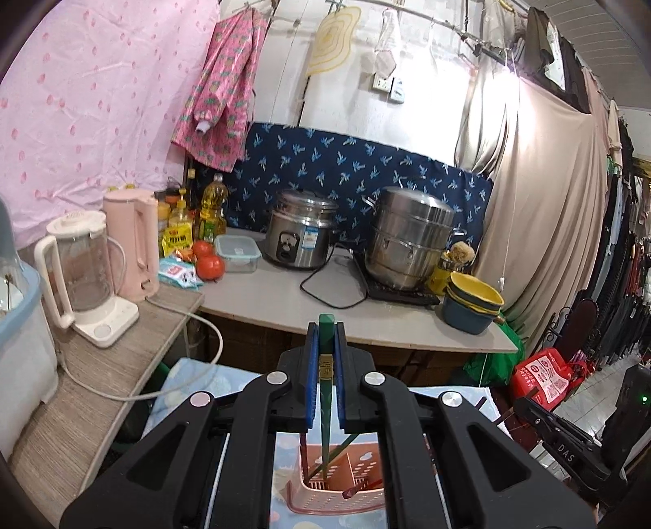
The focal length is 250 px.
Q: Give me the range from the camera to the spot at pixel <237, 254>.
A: 74.6 cm, roughly.
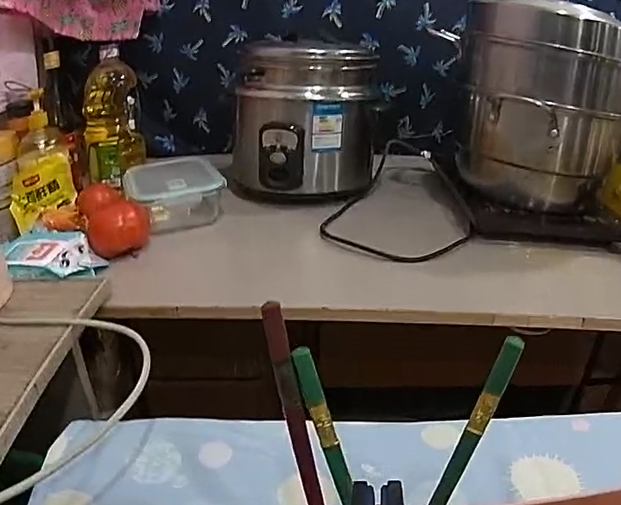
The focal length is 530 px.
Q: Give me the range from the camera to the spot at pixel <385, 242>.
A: 74.2 cm, roughly.
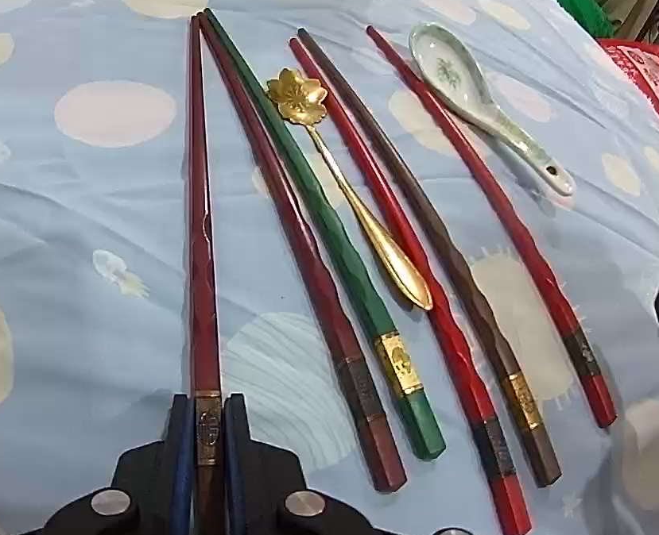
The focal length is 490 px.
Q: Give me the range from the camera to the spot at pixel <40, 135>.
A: 15.5 cm, roughly.
